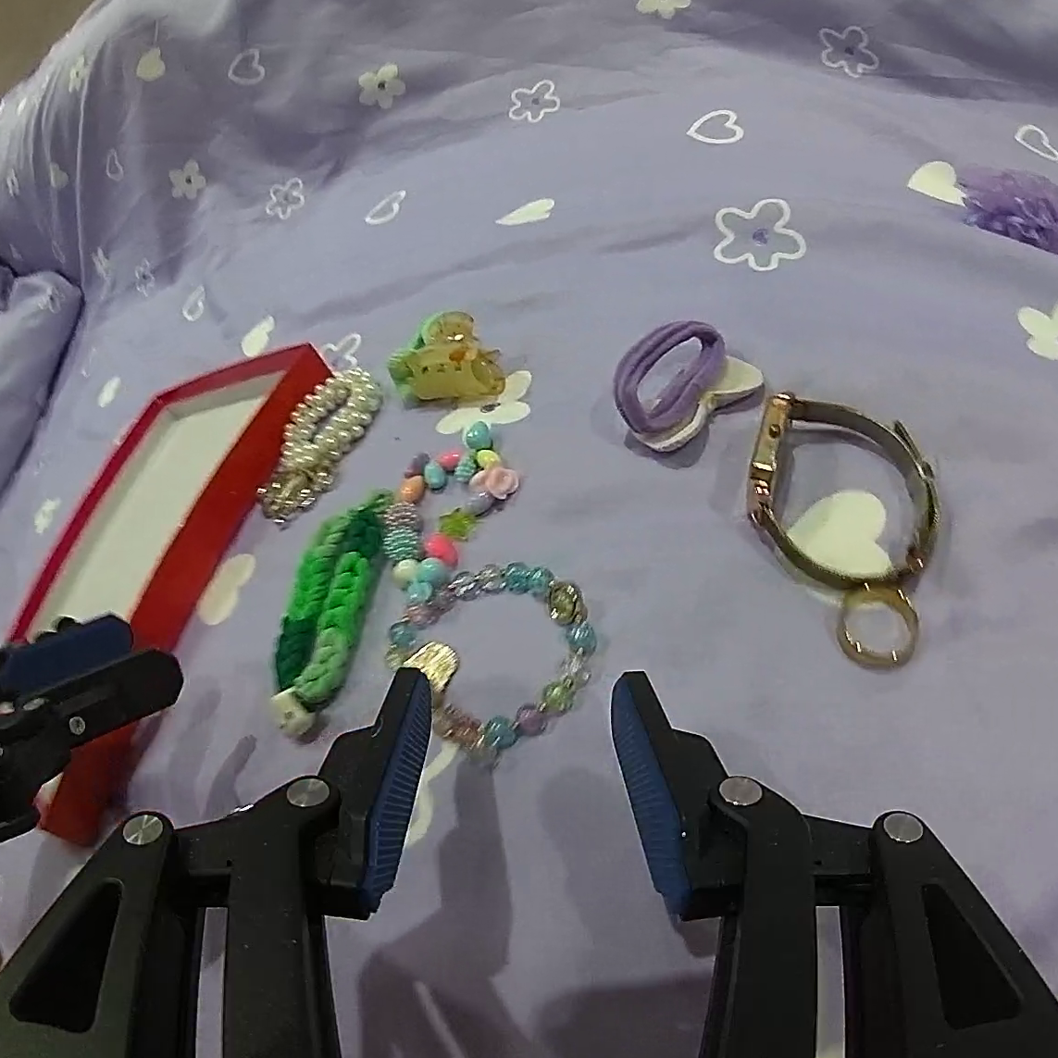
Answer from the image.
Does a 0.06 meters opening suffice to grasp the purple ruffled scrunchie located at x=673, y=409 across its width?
Yes
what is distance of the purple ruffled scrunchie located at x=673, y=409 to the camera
Approx. 17.7 centimeters
